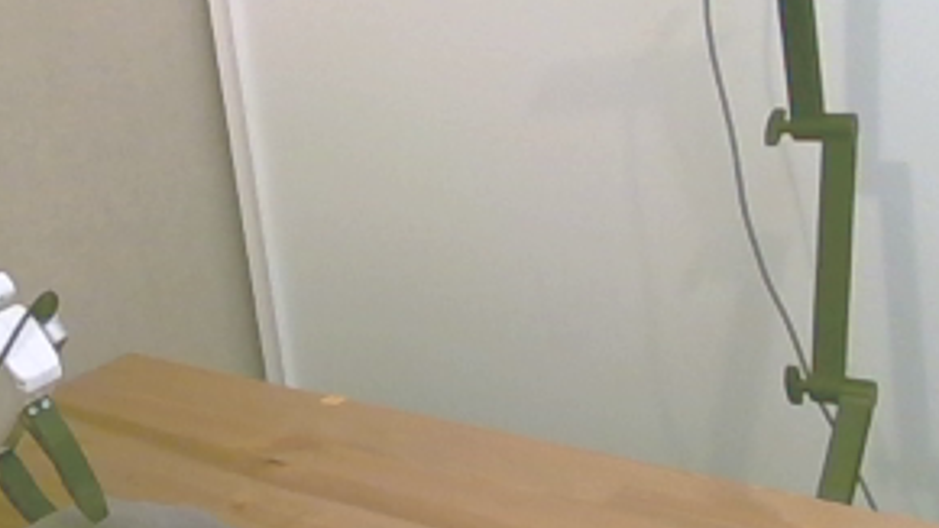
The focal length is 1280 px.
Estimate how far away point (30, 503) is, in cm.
103.7
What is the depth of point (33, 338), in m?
0.962
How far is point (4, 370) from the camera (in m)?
0.953
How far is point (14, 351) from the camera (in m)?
0.949
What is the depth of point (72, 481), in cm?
96.3
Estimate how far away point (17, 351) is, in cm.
95.0
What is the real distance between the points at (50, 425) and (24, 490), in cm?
10.1
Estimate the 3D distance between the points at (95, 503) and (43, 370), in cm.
10.9
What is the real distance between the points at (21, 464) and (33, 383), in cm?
13.5
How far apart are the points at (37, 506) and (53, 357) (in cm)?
15.5
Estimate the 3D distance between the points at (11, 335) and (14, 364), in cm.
2.5
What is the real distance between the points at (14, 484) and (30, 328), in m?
0.155
